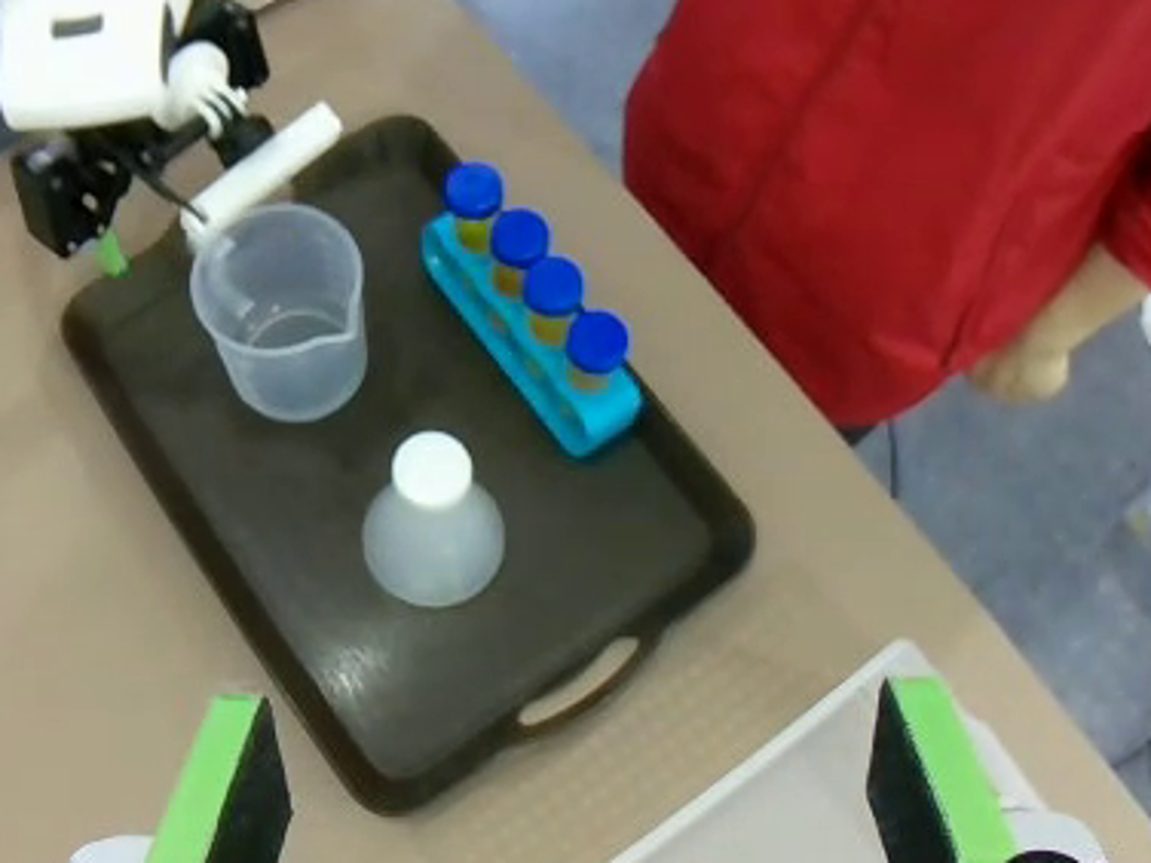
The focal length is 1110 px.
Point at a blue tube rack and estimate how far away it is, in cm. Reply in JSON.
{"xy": [583, 420], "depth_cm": 64.5}
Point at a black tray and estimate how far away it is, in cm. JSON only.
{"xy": [626, 537], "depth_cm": 67.4}
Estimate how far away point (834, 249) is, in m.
0.71
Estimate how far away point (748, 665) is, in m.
0.65
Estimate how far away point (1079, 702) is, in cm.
158.1
